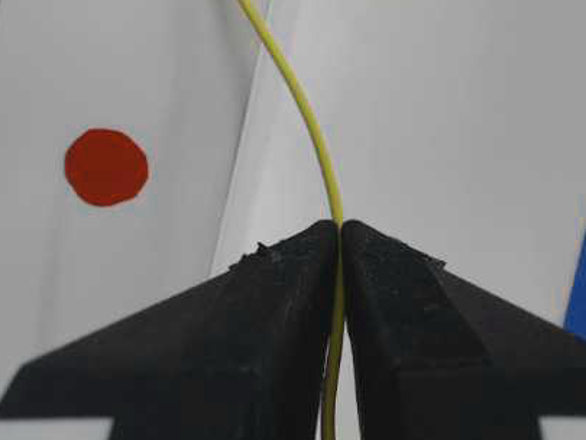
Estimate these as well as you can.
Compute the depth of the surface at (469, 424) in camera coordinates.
0.071m.
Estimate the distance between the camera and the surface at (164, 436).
0.069m.
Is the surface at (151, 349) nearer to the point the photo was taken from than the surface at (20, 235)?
Yes.
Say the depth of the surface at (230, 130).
0.196m.
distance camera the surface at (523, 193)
0.223m.
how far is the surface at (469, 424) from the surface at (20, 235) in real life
0.147m.
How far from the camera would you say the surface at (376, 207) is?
0.222m.
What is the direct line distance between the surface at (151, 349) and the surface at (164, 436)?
0.015m.
